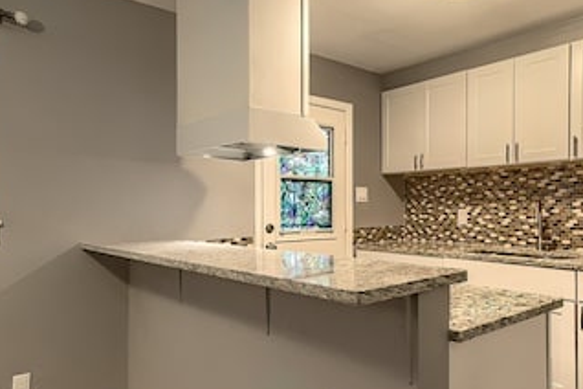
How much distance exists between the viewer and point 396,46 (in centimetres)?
353

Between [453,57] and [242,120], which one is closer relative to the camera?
[242,120]

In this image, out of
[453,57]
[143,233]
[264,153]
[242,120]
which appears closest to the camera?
[242,120]

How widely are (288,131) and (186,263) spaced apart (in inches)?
31.4

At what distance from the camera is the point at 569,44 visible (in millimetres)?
2790

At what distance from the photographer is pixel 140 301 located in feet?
9.22

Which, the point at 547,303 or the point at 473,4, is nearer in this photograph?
the point at 547,303

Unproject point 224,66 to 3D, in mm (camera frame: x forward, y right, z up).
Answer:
(2275, -288, 590)

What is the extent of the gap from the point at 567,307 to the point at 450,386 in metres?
1.76

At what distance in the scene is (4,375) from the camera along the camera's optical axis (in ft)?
8.68

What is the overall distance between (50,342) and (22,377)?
19 cm

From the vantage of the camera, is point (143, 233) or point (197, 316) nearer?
point (197, 316)

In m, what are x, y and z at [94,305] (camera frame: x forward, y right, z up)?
(2.90, -1.07, -0.62)

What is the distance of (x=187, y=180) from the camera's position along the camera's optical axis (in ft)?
10.5

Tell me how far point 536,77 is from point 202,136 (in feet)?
7.22

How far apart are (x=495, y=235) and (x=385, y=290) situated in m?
2.92

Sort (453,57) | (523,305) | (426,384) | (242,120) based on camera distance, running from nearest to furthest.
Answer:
(426,384), (523,305), (242,120), (453,57)

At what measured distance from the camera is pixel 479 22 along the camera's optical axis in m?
3.00

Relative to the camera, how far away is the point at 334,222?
3.89 metres

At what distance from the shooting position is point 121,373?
9.77 ft

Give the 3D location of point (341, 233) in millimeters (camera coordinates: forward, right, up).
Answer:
(3917, 444, -324)

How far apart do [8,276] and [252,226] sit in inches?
54.9

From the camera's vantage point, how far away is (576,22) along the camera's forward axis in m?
2.79
